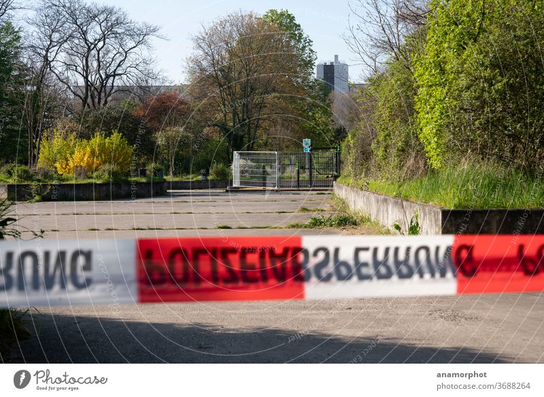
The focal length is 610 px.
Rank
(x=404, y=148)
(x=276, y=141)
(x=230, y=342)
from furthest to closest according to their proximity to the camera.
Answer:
(x=276, y=141), (x=404, y=148), (x=230, y=342)

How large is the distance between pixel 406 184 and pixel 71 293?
8.89 meters

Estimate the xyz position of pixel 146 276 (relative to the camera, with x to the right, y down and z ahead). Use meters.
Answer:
(-1.24, 0.77, 6.00)

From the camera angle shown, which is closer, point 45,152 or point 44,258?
point 44,258

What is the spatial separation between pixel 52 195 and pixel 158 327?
2165 cm

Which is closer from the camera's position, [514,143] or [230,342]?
[230,342]

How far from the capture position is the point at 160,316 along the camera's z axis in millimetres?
6000

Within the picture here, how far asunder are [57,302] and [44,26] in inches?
648

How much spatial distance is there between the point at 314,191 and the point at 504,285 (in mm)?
25754

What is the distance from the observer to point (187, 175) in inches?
1645

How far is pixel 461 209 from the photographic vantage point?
8.52 meters

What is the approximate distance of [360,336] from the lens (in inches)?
207

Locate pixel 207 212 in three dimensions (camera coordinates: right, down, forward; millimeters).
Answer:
(-2018, 448, 19031)

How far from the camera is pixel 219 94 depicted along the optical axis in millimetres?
40156

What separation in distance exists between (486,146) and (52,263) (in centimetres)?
824

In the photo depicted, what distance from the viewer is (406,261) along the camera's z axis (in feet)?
21.1

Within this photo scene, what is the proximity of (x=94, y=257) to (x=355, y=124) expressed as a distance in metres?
21.9

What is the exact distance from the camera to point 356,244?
634 cm

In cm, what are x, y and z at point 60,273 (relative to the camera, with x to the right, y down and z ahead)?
(-195, 69, 557)

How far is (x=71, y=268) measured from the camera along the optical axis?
5.62 metres

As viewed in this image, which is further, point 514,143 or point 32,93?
point 32,93

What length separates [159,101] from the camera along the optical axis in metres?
41.6

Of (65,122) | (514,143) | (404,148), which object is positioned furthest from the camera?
(65,122)
